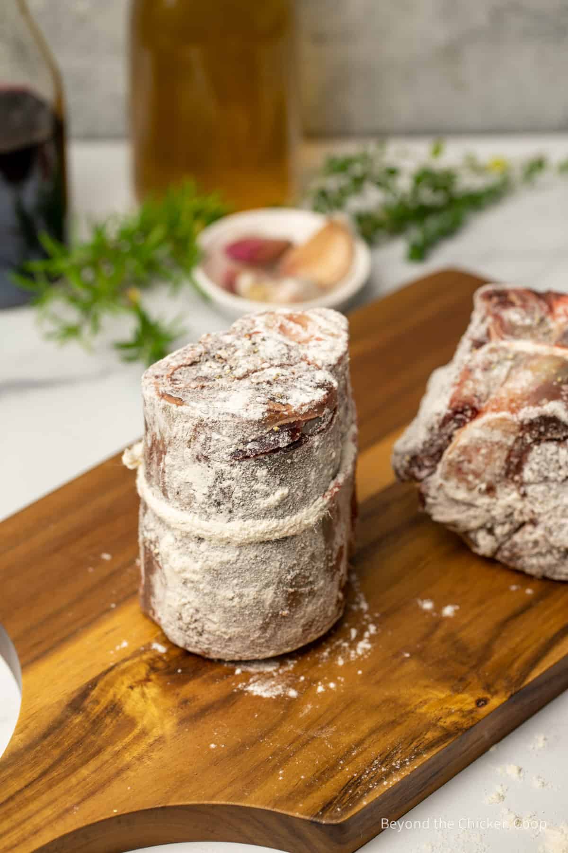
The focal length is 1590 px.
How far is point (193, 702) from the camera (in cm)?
54.6
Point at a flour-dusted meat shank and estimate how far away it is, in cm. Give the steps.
Pixel: (248, 485)
Edges: (227, 657), (273, 311)
Size in pixels = √((273 - 227)² + (657 - 311)²) = 349 px
True size ≈ 11.8 cm
Depth = focal length × true size / size in pixels = 1590 × 11.8 / 349 = 53.8 cm
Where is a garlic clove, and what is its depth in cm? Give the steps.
Pixel: (321, 256)
Edges: (280, 275), (352, 239)
Size in pixels = √((352 - 280)² + (275 - 239)²) = 80 px
True size ≈ 3.9 cm
Depth = focal length × true size / size in pixels = 1590 × 3.9 / 80 = 77.5 cm
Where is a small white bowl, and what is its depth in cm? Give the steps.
Pixel: (280, 230)
Edges: (200, 247), (368, 267)
Size in pixels = √((368 - 200)² + (267 - 247)²) = 169 px
True size ≈ 8.4 cm
Depth = focal length × true size / size in pixels = 1590 × 8.4 / 169 = 79.0 cm
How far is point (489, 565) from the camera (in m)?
0.597
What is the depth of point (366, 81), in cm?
91.8
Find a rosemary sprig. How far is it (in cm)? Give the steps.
Pixel: (121, 272)
Edges: (46, 325), (221, 204)
Size in pixels = √((221 - 46)² + (325 - 204)²) = 213 px
True size ≈ 10.3 cm
Depth = focal length × true size / size in pixels = 1590 × 10.3 / 213 = 76.9 cm
